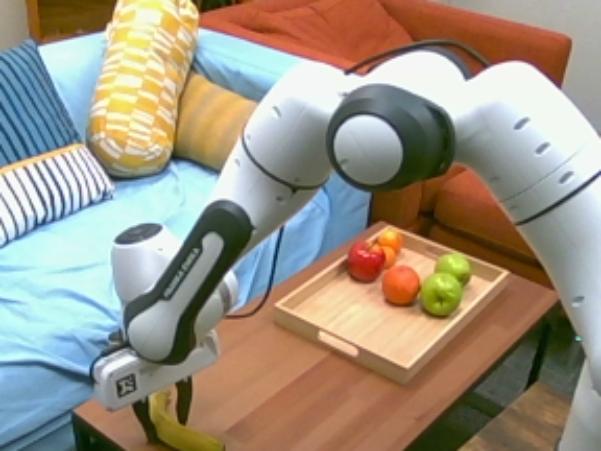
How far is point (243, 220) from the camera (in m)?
0.923
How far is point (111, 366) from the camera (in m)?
1.159
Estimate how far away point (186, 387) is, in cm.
126.5
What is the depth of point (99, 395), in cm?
118.5
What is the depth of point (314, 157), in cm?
89.0
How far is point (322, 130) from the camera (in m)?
0.869
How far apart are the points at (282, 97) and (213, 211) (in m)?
0.148
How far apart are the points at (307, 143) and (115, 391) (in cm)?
48.5
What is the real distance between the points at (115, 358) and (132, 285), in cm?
12.3
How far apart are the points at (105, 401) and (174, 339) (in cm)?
21.8
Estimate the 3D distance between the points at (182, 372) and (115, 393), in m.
0.112
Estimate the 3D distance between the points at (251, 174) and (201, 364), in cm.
41.2
